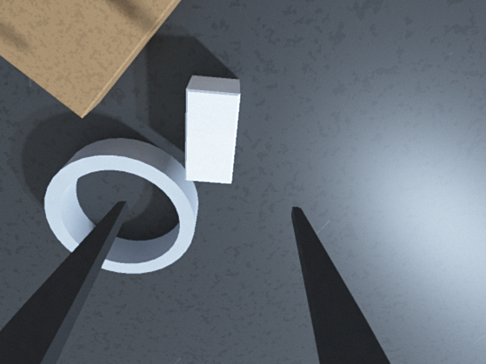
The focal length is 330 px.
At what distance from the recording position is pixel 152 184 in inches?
8.86

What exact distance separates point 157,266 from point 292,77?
0.509 feet

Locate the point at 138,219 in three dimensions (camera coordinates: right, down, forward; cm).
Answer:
(-7.7, 2.7, 24.0)

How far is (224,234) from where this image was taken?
249mm

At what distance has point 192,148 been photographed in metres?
0.179

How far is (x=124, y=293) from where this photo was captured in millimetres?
281

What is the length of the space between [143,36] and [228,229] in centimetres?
14.5

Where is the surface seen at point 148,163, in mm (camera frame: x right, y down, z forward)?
(-55, -11, 192)

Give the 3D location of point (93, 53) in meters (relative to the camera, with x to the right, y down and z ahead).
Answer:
(-0.071, -0.061, 0.154)

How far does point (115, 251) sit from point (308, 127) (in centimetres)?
16.1

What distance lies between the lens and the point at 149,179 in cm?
19.5

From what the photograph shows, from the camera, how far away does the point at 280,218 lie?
0.242 meters

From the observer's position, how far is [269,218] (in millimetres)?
242

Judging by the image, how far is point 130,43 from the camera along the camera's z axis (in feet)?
0.500

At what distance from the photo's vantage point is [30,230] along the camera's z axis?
0.244 m
